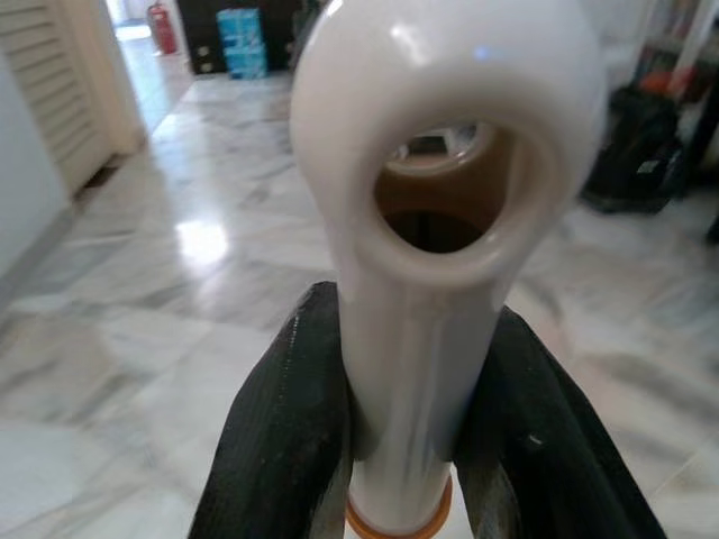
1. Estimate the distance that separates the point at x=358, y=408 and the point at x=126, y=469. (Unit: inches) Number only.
40
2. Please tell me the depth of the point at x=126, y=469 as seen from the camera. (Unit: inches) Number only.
35
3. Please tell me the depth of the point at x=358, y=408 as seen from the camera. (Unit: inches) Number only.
3
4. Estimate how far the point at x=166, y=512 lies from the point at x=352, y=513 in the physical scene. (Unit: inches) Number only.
36
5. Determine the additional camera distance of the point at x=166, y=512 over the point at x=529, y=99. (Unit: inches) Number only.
30
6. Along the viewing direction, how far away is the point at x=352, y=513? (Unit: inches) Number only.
4
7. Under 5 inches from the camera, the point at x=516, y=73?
yes
